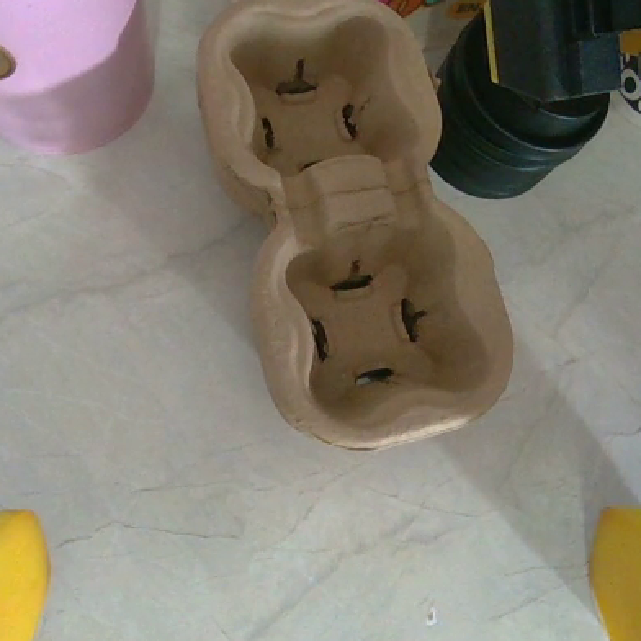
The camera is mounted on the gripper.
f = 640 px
> Which sits closer to the frame's right border: the brown two-cup pulp carrier at <381, 322> or the pink pen cup at <25, 0>?
The brown two-cup pulp carrier
> From the camera's view, to sweep the pink pen cup at <25, 0> away from the gripper, do you sweep to the left?
Yes
